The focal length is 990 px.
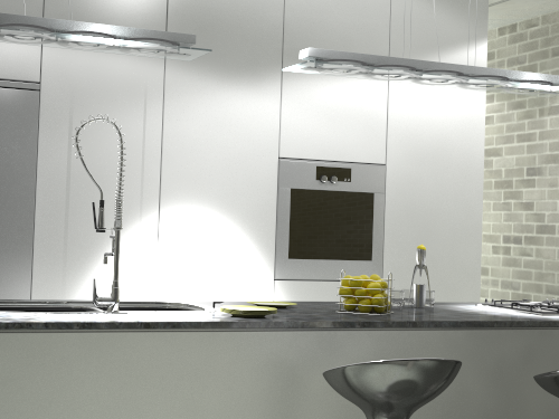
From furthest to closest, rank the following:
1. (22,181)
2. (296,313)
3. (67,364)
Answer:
1. (22,181)
2. (296,313)
3. (67,364)

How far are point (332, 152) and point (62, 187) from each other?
5.25ft

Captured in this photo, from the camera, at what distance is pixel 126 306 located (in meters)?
4.19

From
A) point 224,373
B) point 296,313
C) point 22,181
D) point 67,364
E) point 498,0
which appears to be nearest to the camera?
point 67,364

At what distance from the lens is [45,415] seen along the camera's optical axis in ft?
10.7

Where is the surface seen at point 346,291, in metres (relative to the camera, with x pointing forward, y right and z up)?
(4.08, 0.27, -0.33)

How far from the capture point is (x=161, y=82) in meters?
5.40

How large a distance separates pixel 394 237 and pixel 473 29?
1.41 m

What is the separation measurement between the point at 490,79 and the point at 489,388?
4.87ft

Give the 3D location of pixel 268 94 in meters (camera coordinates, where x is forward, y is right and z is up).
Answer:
(5.66, -0.06, 0.66)

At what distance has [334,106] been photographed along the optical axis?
19.1ft

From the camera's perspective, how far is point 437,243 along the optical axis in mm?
6104

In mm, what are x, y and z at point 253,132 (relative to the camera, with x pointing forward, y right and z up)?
(5618, -150, 438)

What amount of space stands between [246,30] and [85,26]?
176 cm

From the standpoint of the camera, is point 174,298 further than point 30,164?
Yes

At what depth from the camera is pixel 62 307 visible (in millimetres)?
4074

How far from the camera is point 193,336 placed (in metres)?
3.48

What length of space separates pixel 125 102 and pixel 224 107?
1.86 ft

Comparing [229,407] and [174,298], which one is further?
[174,298]

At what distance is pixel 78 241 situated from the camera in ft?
17.1

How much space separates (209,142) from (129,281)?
2.91 feet

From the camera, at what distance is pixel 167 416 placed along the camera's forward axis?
3.44 meters
